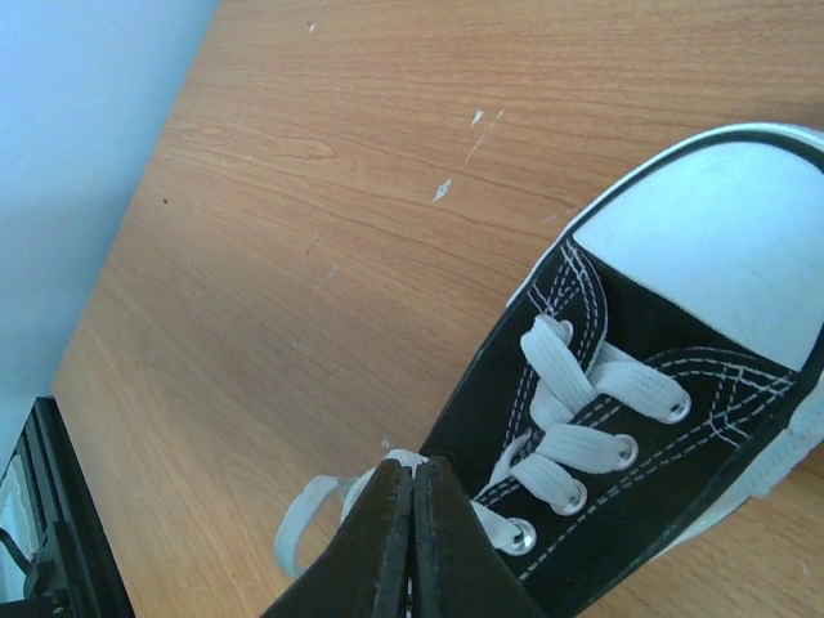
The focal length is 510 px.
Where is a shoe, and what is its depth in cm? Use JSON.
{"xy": [641, 392], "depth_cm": 11.9}
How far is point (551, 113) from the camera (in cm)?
21.6
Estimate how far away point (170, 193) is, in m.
0.473
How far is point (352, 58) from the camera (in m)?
0.329
